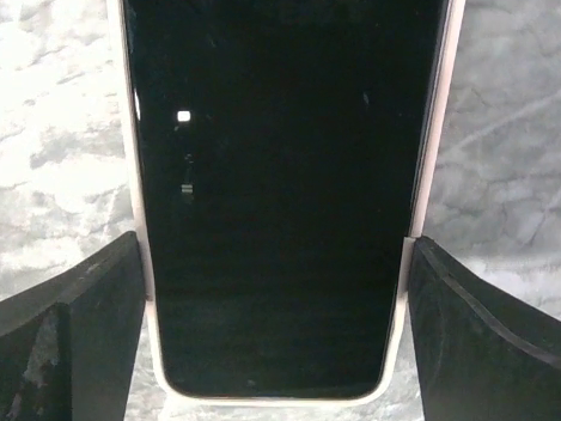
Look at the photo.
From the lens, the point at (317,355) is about 16 centimeters away.
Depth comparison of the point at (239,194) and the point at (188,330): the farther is the point at (188,330).
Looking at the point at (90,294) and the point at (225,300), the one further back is the point at (225,300).
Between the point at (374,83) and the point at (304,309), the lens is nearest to the point at (374,83).
